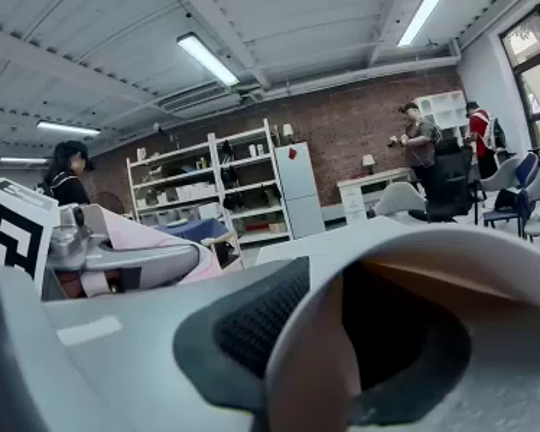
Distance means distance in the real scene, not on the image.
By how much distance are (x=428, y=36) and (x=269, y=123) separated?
312.0cm

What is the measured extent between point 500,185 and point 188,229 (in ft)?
9.189

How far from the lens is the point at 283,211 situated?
3.288 metres

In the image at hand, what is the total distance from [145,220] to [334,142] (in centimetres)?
371.6

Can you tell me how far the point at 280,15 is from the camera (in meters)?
1.695

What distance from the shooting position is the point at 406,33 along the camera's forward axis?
162.0 cm

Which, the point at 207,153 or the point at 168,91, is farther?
the point at 207,153

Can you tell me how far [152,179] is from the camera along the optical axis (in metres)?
3.910

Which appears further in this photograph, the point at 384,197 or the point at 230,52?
the point at 230,52

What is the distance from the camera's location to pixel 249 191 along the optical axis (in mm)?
3767

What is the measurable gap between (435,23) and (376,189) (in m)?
2.766

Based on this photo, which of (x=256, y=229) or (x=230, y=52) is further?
(x=256, y=229)

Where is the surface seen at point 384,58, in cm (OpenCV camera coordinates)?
(189.0, -265.6, 271.7)

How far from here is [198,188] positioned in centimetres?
361.5

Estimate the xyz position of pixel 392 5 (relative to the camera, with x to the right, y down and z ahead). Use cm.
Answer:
(116.2, -213.4, 131.2)

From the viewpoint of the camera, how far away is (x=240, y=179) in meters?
3.885

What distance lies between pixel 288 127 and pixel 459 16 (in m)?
3.134

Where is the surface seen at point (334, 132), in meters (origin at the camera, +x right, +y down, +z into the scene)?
(1.061, -1.400, 3.383)

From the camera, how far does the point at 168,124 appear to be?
4.131 metres

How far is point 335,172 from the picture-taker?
3.532 m

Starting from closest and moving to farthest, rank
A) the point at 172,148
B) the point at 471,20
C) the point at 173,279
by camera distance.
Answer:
the point at 173,279, the point at 471,20, the point at 172,148

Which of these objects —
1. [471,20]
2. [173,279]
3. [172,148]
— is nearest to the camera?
[173,279]

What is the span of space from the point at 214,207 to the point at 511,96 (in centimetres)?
492.8
